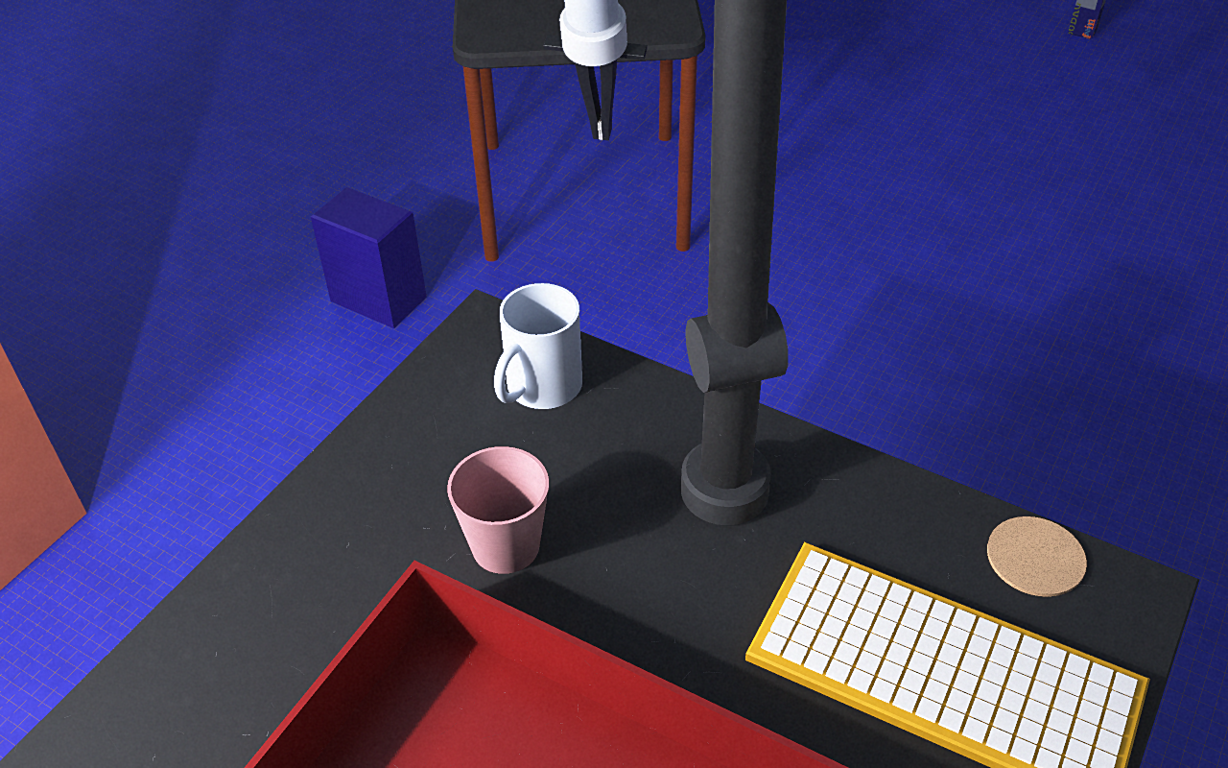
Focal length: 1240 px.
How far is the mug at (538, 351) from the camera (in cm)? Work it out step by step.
True size ≈ 12.4 cm
Endpoints: (538, 283), (538, 408)
Size in pixels = 408 - 283 = 125 px
Distance = focal length × true size / size in pixels = 1240 × 12.4 / 125 = 123.0 cm
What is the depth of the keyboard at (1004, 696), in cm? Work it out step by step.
True size ≈ 30.0 cm
Endpoints: (771, 604), (1132, 747)
Size in pixels = √((1132 - 771)² + (747 - 604)²) = 388 px
Distance = focal length × true size / size in pixels = 1240 × 30.0 / 388 = 95.9 cm
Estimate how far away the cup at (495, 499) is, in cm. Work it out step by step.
True size ≈ 10.8 cm
Endpoints: (485, 568), (504, 446)
Size in pixels = √((504 - 485)² + (568 - 446)²) = 123 px
Distance = focal length × true size / size in pixels = 1240 × 10.8 / 123 = 108.9 cm
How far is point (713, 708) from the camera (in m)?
0.925
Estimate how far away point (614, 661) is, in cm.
95.4
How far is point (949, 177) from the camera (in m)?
2.615
